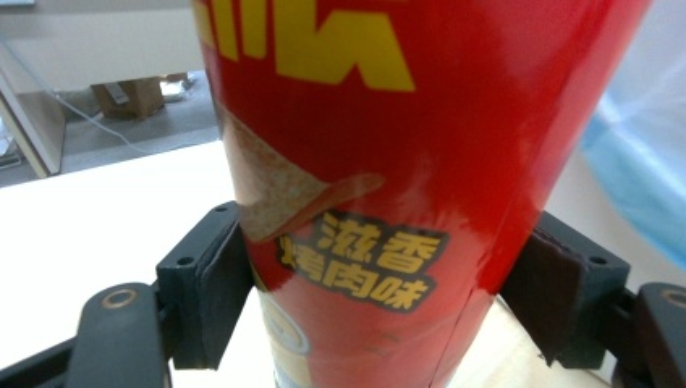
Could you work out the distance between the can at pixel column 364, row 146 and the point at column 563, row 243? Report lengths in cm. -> About 5.7 centimeters
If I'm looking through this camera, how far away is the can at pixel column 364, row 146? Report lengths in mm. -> About 44 millimeters
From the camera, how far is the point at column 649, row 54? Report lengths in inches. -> About 4.5 inches
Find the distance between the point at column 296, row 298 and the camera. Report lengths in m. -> About 0.066 meters
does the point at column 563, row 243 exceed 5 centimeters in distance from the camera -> Yes
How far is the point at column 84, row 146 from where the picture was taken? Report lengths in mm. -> About 1445 millimeters
